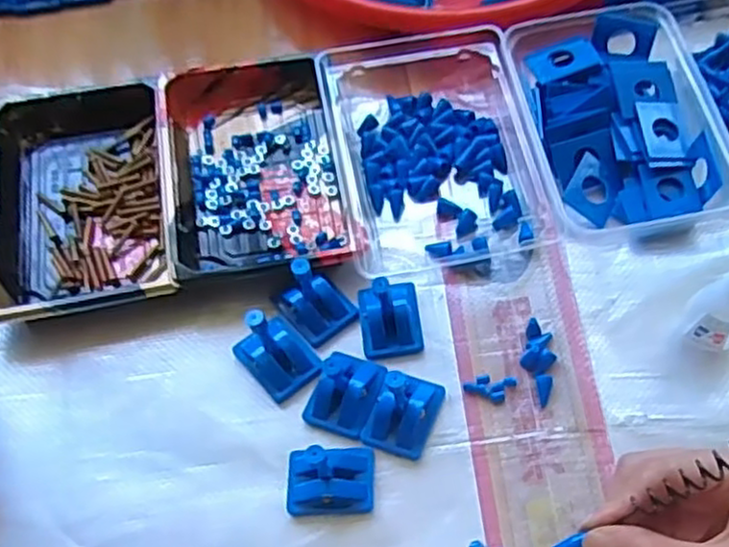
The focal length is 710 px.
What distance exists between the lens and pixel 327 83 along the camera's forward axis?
48.6 cm

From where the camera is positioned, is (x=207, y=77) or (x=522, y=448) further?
(x=207, y=77)

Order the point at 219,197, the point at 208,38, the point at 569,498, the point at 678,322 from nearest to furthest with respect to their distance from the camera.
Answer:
the point at 569,498, the point at 678,322, the point at 219,197, the point at 208,38

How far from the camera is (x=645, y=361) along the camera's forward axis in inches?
15.03

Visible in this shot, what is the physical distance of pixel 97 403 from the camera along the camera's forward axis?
41.5 centimetres

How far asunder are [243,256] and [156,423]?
11.3cm

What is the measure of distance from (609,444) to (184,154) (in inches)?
12.57

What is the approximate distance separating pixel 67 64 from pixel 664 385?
1.470 ft

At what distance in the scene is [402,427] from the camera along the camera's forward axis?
0.37 metres

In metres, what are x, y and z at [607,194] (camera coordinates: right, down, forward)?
(0.154, -0.048, 0.441)

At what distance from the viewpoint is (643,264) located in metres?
0.42

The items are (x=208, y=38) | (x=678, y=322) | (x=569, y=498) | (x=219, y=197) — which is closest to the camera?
(x=569, y=498)

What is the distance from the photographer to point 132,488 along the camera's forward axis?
389 mm

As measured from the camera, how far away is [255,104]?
0.52 meters

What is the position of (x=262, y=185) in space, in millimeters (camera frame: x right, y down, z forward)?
(-59, -51, 483)

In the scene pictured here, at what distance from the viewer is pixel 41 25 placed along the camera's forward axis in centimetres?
59.7

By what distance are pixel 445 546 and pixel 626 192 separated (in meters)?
0.24

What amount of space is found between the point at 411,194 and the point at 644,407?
0.20 m

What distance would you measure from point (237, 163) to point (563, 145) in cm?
20.8

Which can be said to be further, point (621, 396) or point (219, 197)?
point (219, 197)

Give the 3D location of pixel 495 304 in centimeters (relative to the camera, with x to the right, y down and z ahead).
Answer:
(7.9, 2.0, 41.6)

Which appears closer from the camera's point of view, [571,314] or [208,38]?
[571,314]

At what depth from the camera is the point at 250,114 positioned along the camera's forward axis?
0.52 meters
